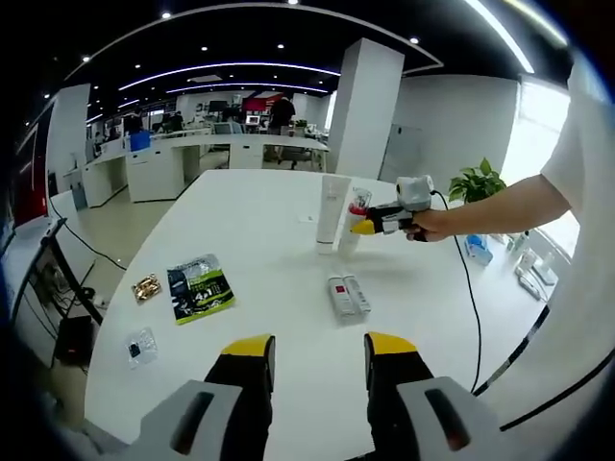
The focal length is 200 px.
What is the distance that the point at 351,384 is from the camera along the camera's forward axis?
23.4cm

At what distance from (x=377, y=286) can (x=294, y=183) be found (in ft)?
2.089

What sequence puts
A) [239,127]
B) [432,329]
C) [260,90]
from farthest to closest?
[260,90]
[239,127]
[432,329]

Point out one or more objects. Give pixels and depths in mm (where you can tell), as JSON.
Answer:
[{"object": "clear packet", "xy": [140, 348]}, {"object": "green packet", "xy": [201, 287], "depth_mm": 331}, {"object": "tall white tube", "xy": [332, 214], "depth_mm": 424}, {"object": "flat white box", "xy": [347, 296], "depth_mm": 344}]

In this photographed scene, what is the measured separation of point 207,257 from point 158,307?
0.163 meters

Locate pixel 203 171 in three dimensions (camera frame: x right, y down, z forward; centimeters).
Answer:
(-213.5, -136.8, 321.8)

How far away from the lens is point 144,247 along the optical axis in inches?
15.02

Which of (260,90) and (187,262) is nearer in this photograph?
(187,262)

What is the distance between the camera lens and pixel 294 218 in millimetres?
608

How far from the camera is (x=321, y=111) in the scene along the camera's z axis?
5614 mm

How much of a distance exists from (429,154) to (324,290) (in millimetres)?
3096

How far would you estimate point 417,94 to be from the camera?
8.066 ft

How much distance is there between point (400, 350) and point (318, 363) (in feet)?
0.710

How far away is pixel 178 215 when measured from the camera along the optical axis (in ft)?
1.730

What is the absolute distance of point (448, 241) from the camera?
67.0 cm

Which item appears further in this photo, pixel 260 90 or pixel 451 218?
pixel 260 90

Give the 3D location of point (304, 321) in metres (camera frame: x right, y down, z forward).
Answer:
(-0.021, 0.128, 0.320)

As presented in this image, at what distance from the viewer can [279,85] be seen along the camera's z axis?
15.981 ft
